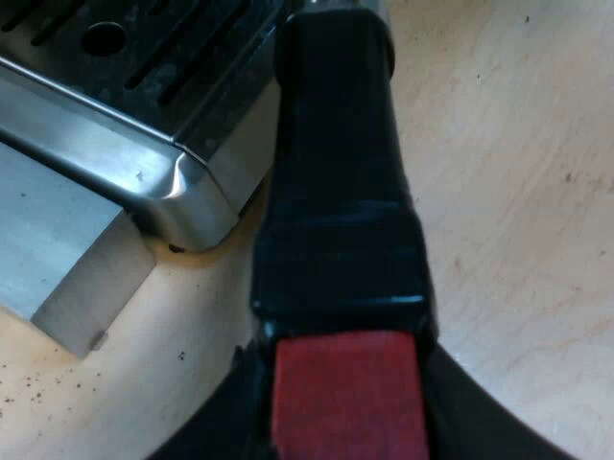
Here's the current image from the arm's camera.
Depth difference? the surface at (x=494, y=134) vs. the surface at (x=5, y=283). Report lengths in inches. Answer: 3.9 inches
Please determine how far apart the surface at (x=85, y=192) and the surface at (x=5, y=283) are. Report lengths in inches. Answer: 1.7 inches
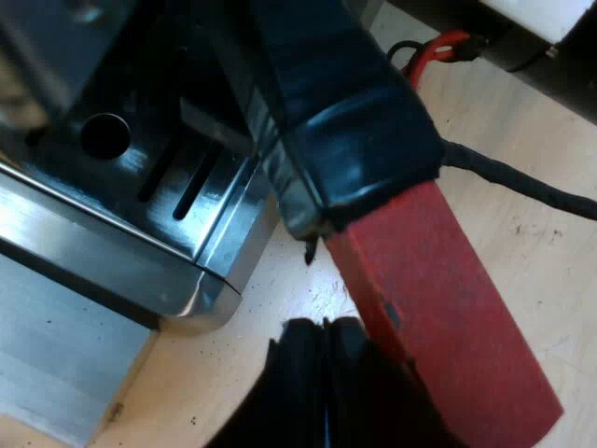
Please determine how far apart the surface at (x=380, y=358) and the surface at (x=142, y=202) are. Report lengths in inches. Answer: 5.9 inches
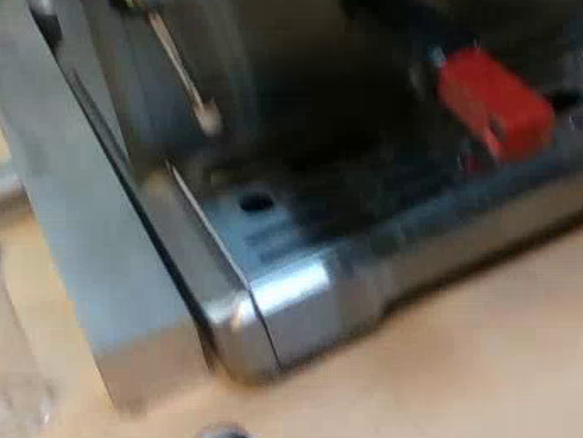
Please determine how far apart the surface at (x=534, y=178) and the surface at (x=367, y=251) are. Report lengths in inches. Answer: 3.9 inches
